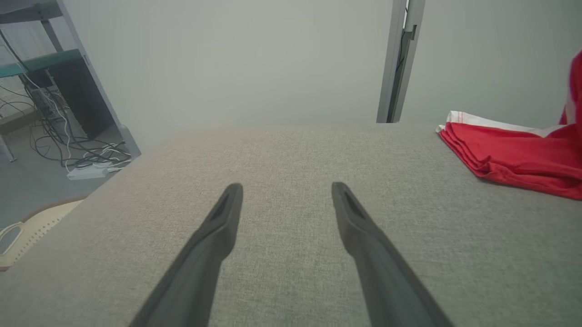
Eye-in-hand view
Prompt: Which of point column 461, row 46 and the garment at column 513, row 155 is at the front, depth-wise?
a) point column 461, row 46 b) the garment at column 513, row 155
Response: b

